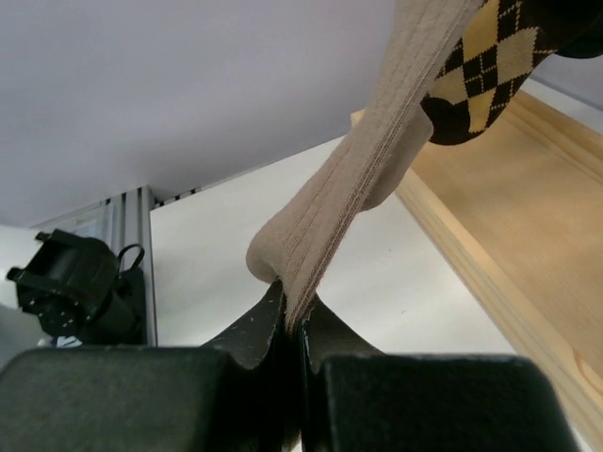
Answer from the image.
Guess how far point (432,242) is from the lens. (in meters) No need to be exact.
0.45 m
Which one is more distant from the lens: point (136,266) or point (440,253)?
point (136,266)
Depth to point (96,94), please. (in meters) No need to be exact.
0.55 m
Report the depth value at point (79,357). (in meters) No need to be exact.
0.03 m
What's the range from the camera to point (525,301), in meters? No need to be exact.
0.32 m
